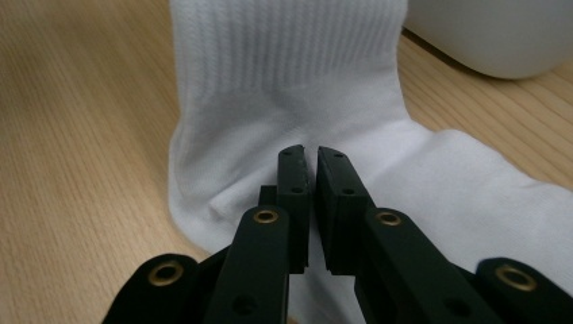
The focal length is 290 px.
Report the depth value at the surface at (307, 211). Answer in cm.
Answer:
about 7.6 centimeters
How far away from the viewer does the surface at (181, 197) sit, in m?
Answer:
about 0.108 meters
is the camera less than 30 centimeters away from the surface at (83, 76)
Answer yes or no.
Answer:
yes
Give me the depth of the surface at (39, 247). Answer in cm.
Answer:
about 10.7 centimeters
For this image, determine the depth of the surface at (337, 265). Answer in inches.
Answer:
about 3.0 inches
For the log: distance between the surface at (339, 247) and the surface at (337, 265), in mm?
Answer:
about 5 millimeters
